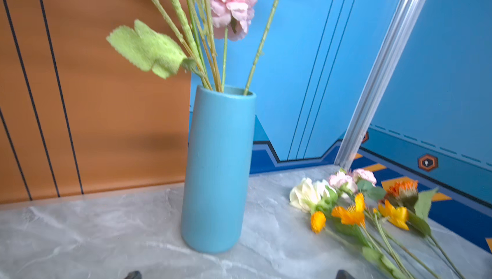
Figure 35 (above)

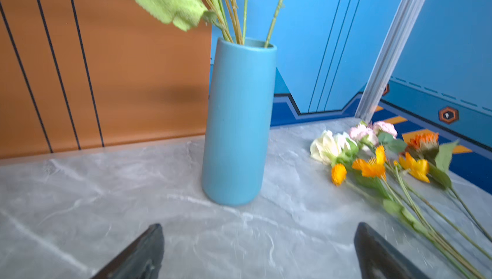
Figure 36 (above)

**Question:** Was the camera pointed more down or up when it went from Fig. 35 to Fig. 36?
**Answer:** down

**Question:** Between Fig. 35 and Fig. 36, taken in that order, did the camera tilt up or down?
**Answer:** down

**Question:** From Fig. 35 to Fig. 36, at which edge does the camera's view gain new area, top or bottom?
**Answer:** bottom

